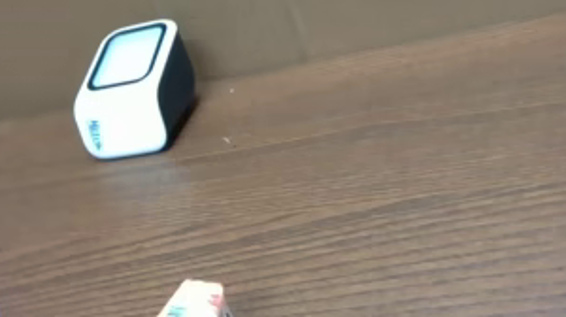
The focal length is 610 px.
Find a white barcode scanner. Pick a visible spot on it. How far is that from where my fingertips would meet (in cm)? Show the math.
Where the fingertips would meet: pixel (304, 305), depth ≈ 9.5 cm
White barcode scanner: pixel (133, 104), depth ≈ 55.5 cm
Forward = object depth - fingertip depth = 55.5 - 9.5 = 46.0 cm
Right of the fingertips ≈ -15.6 cm
Down from the fingertips ≈ -1.3 cm
Straight-line distance = sqrt(forward^2 + right^2 + down^2) = sqrt(46.0^2 + (-15.6)^2 + (-1.3)^2) = 48.6 cm
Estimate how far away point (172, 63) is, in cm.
59.4
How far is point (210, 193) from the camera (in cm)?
48.4
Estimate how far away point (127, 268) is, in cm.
42.6
